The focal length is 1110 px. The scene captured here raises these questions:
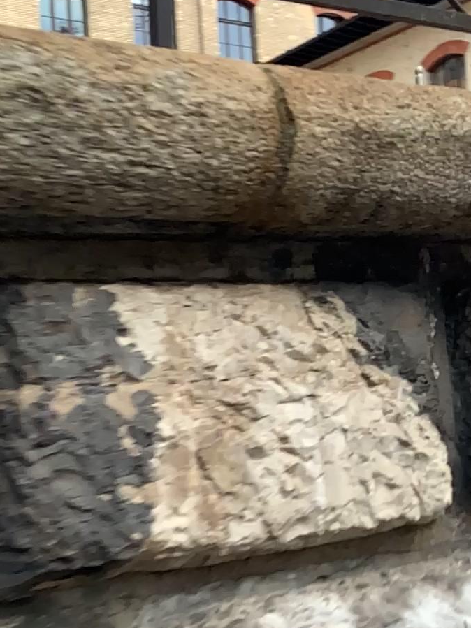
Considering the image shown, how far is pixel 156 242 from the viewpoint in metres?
1.36

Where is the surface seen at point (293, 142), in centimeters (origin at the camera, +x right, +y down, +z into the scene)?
(7, -19, 126)

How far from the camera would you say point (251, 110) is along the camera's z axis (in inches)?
48.4

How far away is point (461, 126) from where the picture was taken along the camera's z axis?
1380mm

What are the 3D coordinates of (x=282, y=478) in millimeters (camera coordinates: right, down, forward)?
(57, 197, 1336)

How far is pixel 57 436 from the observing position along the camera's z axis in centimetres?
120

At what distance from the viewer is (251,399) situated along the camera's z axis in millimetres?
1332

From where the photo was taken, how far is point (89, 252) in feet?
4.33

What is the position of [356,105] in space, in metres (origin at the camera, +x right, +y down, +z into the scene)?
(0.14, -0.24, 1.29)

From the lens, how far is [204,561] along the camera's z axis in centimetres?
133

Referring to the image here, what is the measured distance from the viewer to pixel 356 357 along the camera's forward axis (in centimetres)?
144

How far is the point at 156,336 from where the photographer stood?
1279 mm
